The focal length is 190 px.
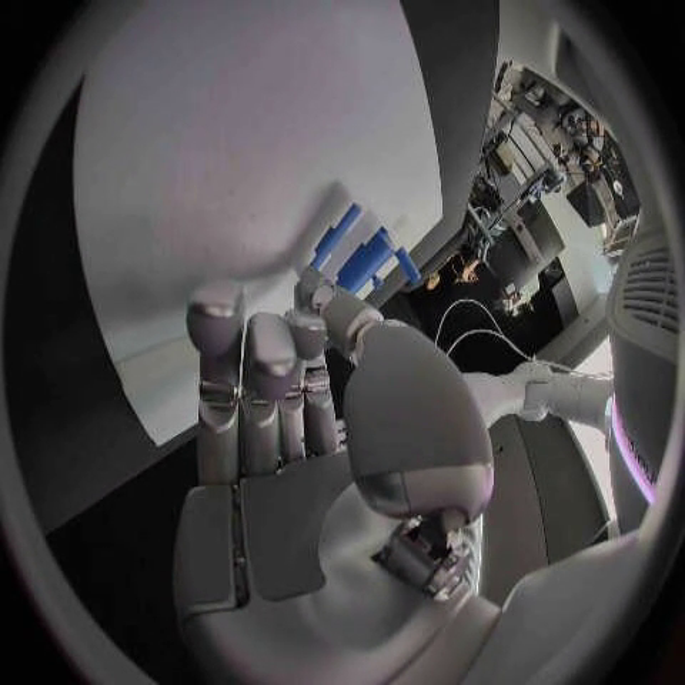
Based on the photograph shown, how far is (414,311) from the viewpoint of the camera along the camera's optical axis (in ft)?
10.05

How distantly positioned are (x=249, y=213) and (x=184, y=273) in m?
0.04

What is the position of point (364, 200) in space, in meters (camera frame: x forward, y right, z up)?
(0.123, 0.020, 0.081)

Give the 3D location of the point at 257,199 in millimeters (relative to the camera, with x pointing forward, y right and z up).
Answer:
(72, -35, 51)

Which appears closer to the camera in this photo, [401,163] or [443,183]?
[401,163]

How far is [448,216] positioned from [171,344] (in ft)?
1.47

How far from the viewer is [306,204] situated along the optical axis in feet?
0.31

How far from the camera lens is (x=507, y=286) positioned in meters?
0.94

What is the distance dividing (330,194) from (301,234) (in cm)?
2.7

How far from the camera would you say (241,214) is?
7.3cm

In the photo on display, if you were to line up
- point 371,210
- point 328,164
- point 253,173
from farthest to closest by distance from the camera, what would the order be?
1. point 371,210
2. point 328,164
3. point 253,173

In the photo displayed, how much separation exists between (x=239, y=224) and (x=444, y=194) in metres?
0.26

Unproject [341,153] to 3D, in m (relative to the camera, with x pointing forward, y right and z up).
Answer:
(0.079, 0.002, 0.076)

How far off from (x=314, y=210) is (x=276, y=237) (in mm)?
26

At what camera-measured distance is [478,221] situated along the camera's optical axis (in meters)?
0.89

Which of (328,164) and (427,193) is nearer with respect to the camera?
(328,164)

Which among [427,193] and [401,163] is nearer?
[401,163]

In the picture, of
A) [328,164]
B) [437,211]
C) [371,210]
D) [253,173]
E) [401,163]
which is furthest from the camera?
[437,211]

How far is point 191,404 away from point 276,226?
0.21 metres

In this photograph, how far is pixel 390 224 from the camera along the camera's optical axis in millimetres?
179

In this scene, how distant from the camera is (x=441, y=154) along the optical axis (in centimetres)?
12.7

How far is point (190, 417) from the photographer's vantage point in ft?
0.70

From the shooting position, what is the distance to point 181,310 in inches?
3.40
